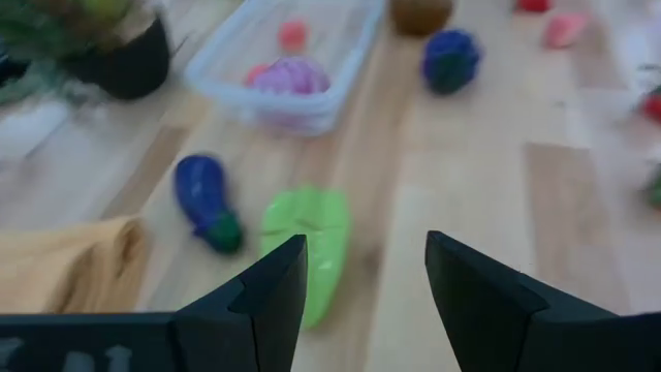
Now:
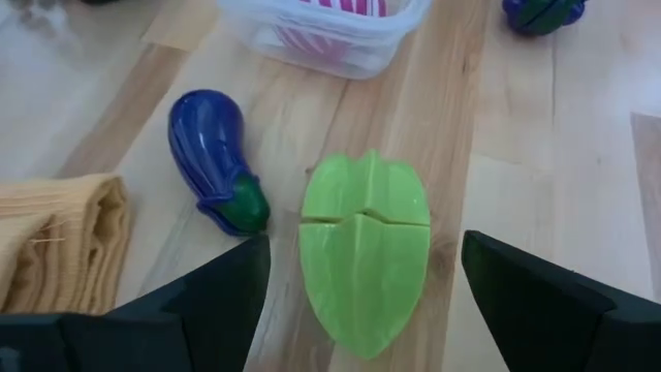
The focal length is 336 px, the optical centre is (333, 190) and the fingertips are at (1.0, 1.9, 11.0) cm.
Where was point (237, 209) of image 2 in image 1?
[219, 232]
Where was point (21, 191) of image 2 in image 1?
[71, 231]
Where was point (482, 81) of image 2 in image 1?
[410, 130]
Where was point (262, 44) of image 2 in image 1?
[245, 118]
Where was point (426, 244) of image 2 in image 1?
[343, 240]
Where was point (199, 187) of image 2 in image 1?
[195, 221]
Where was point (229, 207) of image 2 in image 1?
[214, 231]
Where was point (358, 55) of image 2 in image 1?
[310, 120]
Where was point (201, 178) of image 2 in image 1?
[196, 214]
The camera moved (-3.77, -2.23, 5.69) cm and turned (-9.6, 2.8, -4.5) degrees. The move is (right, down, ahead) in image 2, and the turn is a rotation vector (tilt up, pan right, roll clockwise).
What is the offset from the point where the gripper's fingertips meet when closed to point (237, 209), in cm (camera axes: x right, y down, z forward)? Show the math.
Same point in image 1: (219, 232)
Lens distortion: small
Corrected for the turn = (219, 232) rotated by (9.6, -2.8, 4.5) degrees = (200, 166)
Disparity in y = 166 − 209 = -43 px
Pixels from centre = 166 − 190 = -24 px
Depth = (focal length × move down − pixels from centre × move ahead) / disparity = (336 × (-2.23) − (-24) × 5.69) / (-43) = (-749.28 − (-136.56)) / (-43) = -612.72 / (-43) = 14.2 cm
Right of the camera = (x − centre x) × depth / focal length = (237 − 333) × 14.2 / 336 = -4.1 cm
Down from the camera = (y − centre y) × depth / focal length = (209 − 190) × 14.2 / 336 = 0.8 cm
Offset = (right, down, depth) − fingertips = (-4.1, 0.8, 14.2) − (1.0, 1.9, 11.0) = (-5.1, -1.1, 3.2) cm
If I closed now, would that point be between the fingertips? no
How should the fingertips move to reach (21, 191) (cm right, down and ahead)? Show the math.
Same point in image 1: (71, 231)
Lens distortion: small
Corrected for the turn = (71, 231) rotated by (9.6, -2.8, 4.5) degrees = (44, 153)
Disparity in y = 153 − 191 = -38 px
Pixels from centre = 153 − 190 = -37 px
Depth = (focal length × move down − pixels from centre × move ahead) / disparity = (336 × (-2.23) − (-37) × 5.69) / (-38) = (-749.28 − (-210.53)) / (-38) = -538.75 / (-38) = 14.2 cm
Right of the camera ≈ -13.4 cm
Down from the camera ≈ 0.1 cm
Offset = (right, down, depth) − fingertips = (-13.4, 0.1, 14.2) − (1.0, 1.9, 11.0) = (-14.4, -1.8, 3.2) cm
If I closed now, would that point be between the fingertips? no
